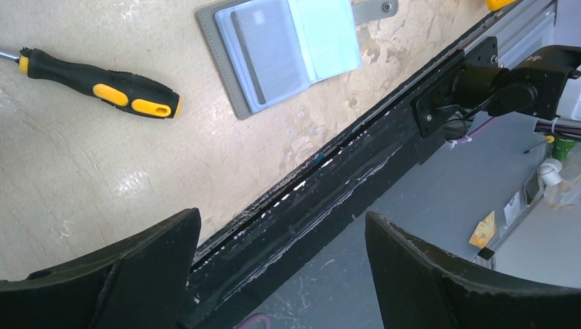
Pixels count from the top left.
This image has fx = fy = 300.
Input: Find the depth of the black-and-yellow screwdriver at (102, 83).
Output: 22 cm.
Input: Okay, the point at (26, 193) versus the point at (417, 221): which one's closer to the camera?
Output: I'd say the point at (26, 193).
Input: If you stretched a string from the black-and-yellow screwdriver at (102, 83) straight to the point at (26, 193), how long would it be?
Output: approx 11 cm
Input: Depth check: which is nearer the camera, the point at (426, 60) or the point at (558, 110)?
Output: The point at (558, 110) is nearer.
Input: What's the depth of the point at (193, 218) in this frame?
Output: I'd say 14 cm.
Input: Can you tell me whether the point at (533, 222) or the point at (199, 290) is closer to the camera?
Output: Going with the point at (199, 290).
